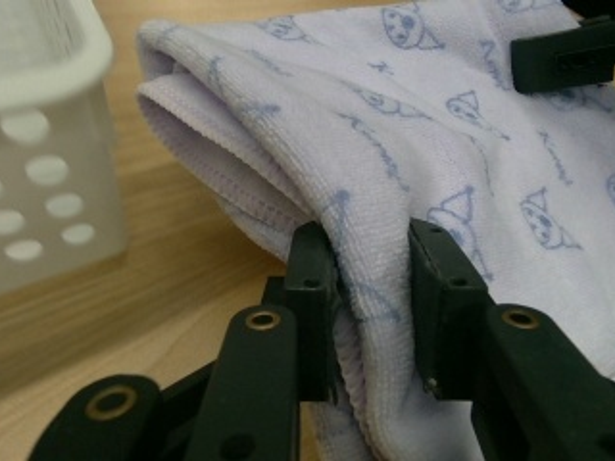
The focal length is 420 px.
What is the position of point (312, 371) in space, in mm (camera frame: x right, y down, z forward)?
(1, 27, 79)

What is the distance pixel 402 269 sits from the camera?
9.2cm

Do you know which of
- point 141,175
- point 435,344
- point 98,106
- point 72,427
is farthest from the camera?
point 141,175

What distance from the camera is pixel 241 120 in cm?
9.8

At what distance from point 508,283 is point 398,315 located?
44mm

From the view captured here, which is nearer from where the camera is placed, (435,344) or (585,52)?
(435,344)

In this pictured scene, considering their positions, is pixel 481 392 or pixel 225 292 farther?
pixel 225 292

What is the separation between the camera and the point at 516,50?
174mm

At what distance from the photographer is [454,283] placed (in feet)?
0.248

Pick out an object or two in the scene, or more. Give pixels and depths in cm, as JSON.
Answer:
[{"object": "cloth", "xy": [512, 145], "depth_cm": 16.2}]

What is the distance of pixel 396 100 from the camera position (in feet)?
0.494

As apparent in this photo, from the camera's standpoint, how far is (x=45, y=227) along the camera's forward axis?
0.126m

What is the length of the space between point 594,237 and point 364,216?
0.378ft

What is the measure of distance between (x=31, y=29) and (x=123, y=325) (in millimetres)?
177

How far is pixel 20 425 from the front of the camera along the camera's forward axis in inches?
4.86

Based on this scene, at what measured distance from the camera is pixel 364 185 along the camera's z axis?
0.093m

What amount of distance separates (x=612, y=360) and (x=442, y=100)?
0.109m

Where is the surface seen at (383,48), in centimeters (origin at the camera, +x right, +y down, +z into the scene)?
(3.1, -7.4, 16.9)
